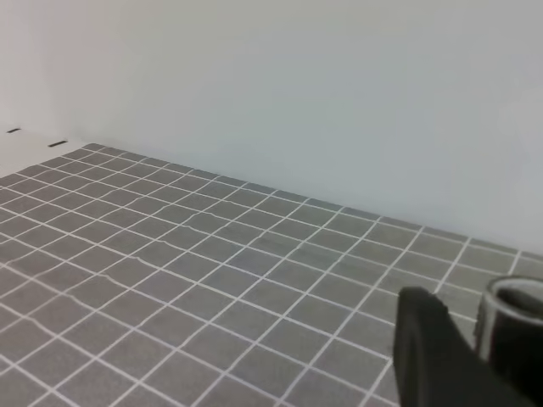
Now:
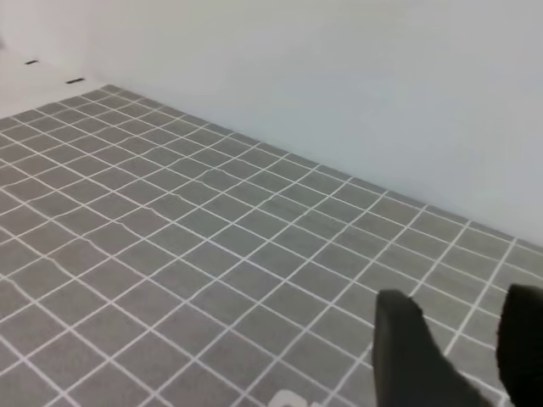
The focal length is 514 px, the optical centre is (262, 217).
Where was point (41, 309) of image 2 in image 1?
[21, 372]
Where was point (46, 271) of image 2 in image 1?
[26, 332]
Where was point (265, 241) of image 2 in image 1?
[258, 278]
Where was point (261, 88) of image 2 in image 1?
[242, 128]
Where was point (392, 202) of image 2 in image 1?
[387, 227]
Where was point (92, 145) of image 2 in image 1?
[75, 201]
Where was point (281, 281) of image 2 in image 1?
[278, 317]
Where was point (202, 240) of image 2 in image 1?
[192, 284]
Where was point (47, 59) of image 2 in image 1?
[29, 126]
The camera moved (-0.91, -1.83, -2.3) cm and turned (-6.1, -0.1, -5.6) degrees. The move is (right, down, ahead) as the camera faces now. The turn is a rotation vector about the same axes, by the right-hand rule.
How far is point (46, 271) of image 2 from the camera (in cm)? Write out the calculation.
Match in image 1: (26, 332)
Lens distortion: small
Without the rotation = (26, 332) rotated by (6.1, 0.1, 5.6) degrees = (23, 253)
Disparity in x = 23 - 46 = -23 px
Pixels from centre = 23 - 262 = -239 px
Depth = (focal length * move right - pixels from centre * move ahead) / disparity = (514 * (-0.91) - (-239) * (-2.3)) / (-23) = (-467.74 - 549.7) / (-23) = -1017.44 / (-23) = 44.2 cm
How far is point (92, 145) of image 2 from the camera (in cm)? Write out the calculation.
Match in image 1: (75, 201)
Lens distortion: small
Without the rotation = (75, 201) rotated by (6.1, 0.1, 5.6) degrees = (79, 128)
Disparity in y = 128 - 145 = -17 px
Pixels from centre = 128 - 217 = -89 px
Depth = (focal length * move down - pixels from centre * move ahead) / disparity = (514 * (-1.83) - (-89) * (-2.3)) / (-17) = (-940.62 - 204.7) / (-17) = -1145.32 / (-17) = 67.4 cm
